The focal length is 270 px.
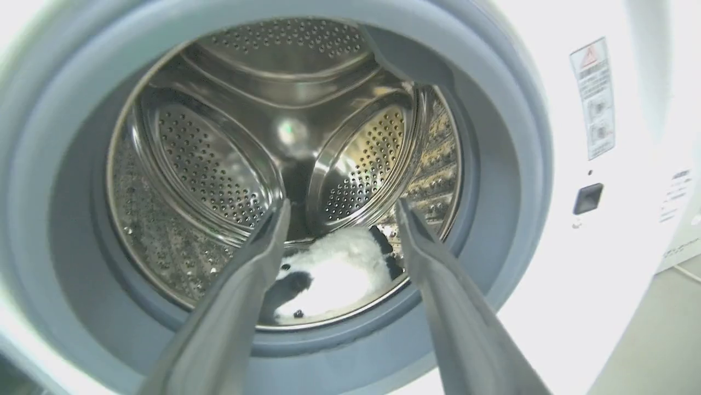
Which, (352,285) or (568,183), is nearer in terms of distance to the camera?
(568,183)

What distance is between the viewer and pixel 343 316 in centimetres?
31.5

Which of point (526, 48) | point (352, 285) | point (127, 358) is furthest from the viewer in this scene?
point (352, 285)

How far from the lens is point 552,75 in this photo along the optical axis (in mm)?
148

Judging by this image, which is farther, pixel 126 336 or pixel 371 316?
pixel 371 316

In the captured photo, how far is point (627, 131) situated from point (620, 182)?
4.2 centimetres

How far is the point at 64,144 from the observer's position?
114 mm

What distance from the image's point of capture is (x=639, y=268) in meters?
0.221

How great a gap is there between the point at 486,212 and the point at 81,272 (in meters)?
0.285

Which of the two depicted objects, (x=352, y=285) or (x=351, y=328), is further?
(x=352, y=285)

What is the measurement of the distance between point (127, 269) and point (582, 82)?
1.145ft

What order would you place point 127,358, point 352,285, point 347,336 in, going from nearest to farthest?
point 127,358
point 347,336
point 352,285

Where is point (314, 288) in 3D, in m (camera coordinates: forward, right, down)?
(0.355, -0.043, 0.128)

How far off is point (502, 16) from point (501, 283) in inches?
7.54

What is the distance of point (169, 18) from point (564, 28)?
0.631ft

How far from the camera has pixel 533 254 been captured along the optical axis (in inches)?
8.24

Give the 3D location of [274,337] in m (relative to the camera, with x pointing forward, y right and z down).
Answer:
(0.293, -0.080, 0.160)

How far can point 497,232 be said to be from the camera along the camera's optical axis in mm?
209

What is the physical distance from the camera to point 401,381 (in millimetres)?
247

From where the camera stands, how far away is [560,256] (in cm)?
22.0

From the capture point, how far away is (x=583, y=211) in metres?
0.201

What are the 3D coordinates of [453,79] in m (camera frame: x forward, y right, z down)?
(0.171, 0.069, -0.073)

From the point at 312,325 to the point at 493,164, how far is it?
10.13 inches
